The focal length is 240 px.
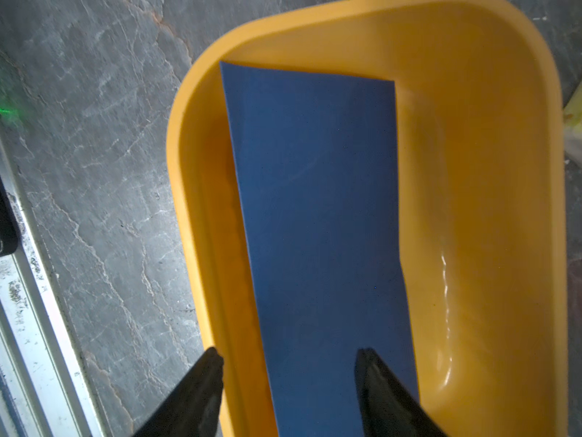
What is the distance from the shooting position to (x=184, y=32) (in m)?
0.159

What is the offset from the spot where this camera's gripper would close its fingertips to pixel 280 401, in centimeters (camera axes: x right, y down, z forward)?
(-0.7, 3.1, 2.2)

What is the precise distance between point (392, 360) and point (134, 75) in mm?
238

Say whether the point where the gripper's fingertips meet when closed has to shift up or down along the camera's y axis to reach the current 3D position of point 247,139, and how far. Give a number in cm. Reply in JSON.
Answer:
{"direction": "up", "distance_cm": 8.3}

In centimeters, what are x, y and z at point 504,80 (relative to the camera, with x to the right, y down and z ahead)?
(9.7, -5.8, 10.9)

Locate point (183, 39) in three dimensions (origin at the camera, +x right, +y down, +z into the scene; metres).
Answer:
(-0.069, -0.107, 0.159)

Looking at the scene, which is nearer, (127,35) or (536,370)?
(536,370)

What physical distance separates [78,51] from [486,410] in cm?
33.5

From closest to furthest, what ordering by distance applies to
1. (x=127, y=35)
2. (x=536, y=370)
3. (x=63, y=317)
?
(x=536, y=370)
(x=127, y=35)
(x=63, y=317)

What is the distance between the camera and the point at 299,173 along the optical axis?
0.390ft

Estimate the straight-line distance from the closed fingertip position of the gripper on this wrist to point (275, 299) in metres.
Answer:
0.026

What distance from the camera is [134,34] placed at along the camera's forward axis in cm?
15.9

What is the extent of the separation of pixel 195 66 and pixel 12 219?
18.1 centimetres

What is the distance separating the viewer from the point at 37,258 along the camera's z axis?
0.179 m

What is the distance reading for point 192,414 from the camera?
0.216 ft

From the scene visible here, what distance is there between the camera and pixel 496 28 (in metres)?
0.099

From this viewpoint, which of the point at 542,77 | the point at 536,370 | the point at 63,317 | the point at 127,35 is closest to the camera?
the point at 542,77

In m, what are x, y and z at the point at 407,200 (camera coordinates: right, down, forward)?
(0.080, -0.011, 0.166)

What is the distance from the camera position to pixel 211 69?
0.103 m

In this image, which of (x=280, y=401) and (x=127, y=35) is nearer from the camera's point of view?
(x=280, y=401)

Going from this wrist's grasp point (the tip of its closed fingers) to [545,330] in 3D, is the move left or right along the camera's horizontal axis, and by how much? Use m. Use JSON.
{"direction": "right", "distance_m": 0.117}

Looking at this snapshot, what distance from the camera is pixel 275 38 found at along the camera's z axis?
10.3cm

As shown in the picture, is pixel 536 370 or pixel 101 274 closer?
pixel 536 370

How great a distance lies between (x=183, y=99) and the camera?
4.03 inches

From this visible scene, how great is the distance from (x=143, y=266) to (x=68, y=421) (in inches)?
5.33

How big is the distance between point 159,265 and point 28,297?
100 mm

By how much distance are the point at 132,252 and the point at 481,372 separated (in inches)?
9.69
